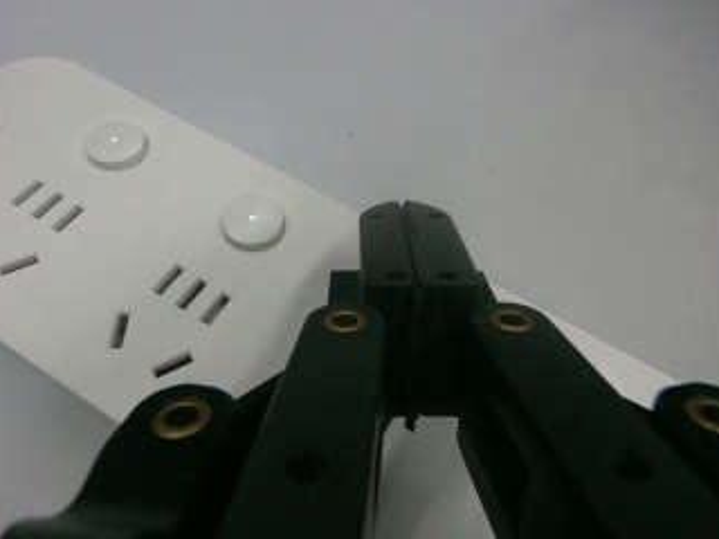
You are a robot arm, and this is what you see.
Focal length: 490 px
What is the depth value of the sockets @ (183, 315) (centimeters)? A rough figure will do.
10 centimeters
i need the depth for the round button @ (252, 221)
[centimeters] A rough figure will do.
11 centimeters
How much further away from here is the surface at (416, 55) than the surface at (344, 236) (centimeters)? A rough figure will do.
8 centimeters
